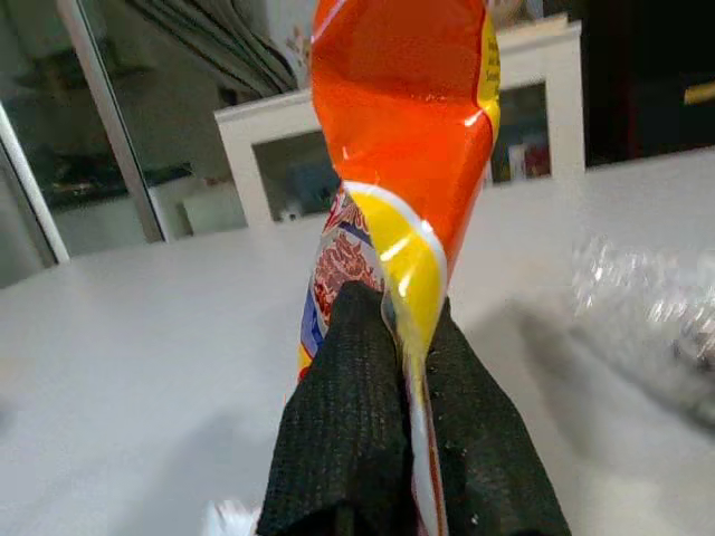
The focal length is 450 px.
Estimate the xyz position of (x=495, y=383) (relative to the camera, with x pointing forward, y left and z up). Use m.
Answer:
(0.070, -0.021, -0.019)

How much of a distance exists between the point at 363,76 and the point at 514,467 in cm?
7.1

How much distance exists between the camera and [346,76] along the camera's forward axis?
87 millimetres

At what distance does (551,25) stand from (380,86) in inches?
33.06

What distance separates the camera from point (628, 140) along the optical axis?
0.85 meters

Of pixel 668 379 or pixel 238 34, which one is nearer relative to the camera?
pixel 668 379

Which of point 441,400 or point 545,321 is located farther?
point 545,321

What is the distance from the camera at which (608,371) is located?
0.601 feet

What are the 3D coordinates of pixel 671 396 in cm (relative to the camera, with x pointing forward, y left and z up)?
(16.4, -11.5, -4.9)

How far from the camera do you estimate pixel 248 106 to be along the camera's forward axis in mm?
899

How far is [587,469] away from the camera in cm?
14.7

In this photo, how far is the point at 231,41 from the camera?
3.910ft

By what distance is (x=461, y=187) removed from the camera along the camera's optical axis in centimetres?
7.0

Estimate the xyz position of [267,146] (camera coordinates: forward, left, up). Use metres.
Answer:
(0.956, 0.191, 0.248)

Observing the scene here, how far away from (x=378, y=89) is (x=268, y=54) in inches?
48.24

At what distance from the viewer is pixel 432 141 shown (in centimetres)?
7.6

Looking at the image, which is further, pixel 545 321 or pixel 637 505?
pixel 545 321

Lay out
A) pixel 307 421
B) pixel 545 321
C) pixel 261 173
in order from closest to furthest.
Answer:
pixel 307 421 < pixel 545 321 < pixel 261 173

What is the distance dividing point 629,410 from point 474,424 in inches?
5.34

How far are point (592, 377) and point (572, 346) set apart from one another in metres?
0.02

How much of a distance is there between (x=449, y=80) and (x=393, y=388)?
0.05 m

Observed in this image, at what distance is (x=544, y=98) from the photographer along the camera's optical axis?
80.4 centimetres

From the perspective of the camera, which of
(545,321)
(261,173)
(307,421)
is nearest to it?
(307,421)
